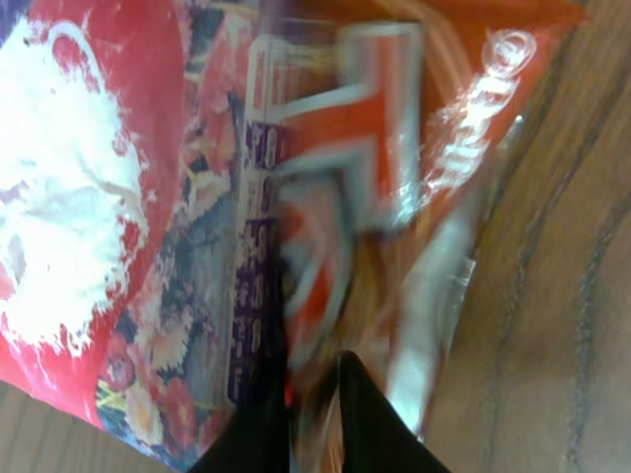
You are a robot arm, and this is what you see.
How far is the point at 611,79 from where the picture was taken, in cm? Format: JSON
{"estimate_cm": 9.7}

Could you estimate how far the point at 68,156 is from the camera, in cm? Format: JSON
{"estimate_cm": 9.7}

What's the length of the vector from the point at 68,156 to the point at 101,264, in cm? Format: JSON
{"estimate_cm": 2.6}

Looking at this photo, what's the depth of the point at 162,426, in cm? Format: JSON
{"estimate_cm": 9.5}

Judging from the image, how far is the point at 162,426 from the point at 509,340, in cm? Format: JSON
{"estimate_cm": 8.7}

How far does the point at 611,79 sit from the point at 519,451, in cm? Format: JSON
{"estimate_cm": 9.3}

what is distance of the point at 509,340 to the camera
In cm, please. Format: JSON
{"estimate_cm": 11.1}

